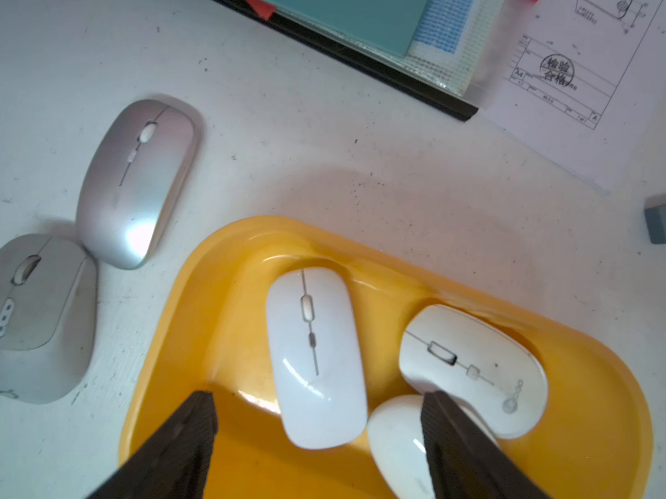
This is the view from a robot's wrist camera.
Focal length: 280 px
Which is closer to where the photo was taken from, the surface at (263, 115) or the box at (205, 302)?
The box at (205, 302) is in front.
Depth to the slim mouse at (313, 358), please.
Its depth is about 17.7 centimetres.
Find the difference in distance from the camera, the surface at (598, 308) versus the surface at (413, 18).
Around 3.3 centimetres, I think.
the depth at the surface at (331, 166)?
21.3 centimetres from the camera.
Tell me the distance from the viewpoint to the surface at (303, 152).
That's 21.2 centimetres.
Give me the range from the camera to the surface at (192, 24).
That's 21.1 centimetres.
